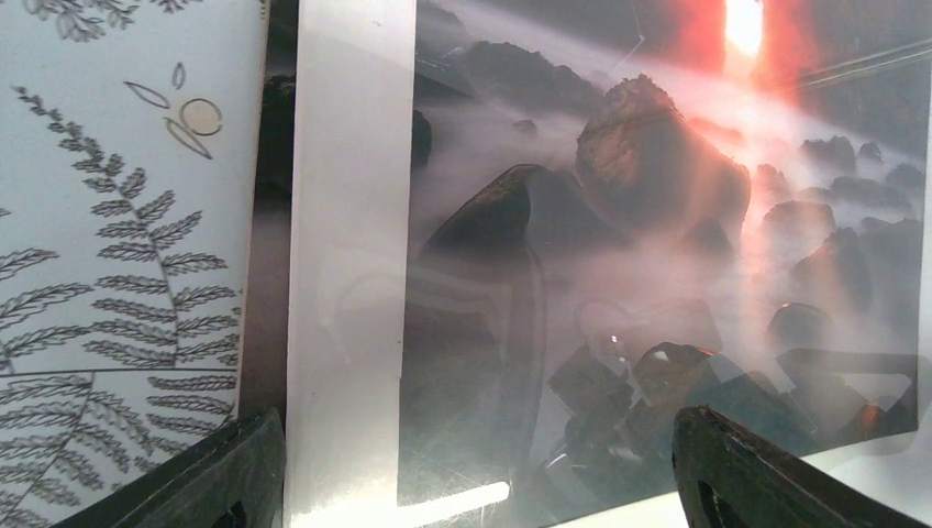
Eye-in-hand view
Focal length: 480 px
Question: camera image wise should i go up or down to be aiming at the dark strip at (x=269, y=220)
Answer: up

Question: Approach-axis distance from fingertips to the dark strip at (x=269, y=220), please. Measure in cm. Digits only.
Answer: 2.3

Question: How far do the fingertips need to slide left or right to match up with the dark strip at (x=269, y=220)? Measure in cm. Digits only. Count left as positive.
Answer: 4.4

